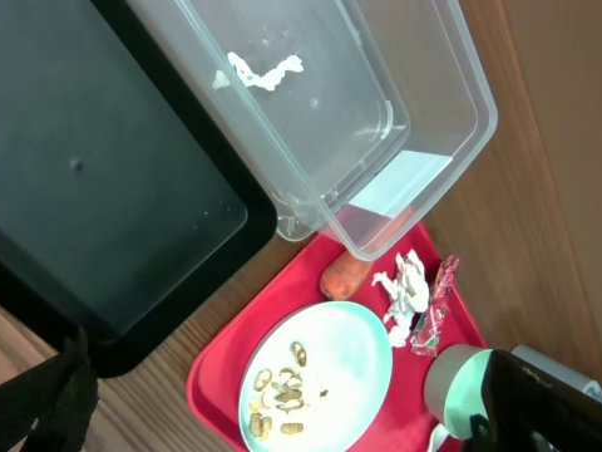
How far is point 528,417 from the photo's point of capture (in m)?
0.079

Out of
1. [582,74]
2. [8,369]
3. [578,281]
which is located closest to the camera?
[8,369]

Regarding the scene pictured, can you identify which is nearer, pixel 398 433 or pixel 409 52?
pixel 409 52

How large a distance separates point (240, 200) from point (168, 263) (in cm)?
8.1

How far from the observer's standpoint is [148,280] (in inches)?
12.93

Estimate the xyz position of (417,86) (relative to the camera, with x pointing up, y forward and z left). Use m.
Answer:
(0.132, 0.386, -0.109)

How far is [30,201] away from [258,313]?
8.20 inches

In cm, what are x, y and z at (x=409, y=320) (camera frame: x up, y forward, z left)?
(-11.0, 47.7, -12.6)

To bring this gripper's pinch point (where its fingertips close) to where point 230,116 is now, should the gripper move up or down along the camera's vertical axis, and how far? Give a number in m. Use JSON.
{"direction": "up", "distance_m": 0.114}

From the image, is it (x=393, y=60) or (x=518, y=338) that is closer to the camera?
(x=393, y=60)

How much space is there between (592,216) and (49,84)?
684 mm

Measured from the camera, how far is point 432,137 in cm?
39.5

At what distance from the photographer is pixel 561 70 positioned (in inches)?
19.47

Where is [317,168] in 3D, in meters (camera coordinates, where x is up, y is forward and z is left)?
(0.055, 0.393, -0.016)

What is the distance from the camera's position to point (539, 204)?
0.594 meters

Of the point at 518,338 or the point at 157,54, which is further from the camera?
the point at 518,338

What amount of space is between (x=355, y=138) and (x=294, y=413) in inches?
11.26

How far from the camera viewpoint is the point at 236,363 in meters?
0.381

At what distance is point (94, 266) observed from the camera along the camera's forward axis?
0.306 metres

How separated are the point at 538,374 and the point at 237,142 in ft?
0.944

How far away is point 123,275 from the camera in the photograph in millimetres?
318

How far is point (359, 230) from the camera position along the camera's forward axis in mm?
335

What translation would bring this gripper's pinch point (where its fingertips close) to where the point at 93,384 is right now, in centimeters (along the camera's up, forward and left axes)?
(-0.4, 0.1, 4.6)

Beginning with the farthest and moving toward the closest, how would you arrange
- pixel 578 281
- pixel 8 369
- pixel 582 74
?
pixel 578 281 → pixel 582 74 → pixel 8 369

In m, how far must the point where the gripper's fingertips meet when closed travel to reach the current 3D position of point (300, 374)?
0.339

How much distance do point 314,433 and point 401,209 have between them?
0.873 ft

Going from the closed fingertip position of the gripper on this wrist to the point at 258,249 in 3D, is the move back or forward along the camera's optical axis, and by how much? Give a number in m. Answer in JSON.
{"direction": "forward", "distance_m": 0.257}
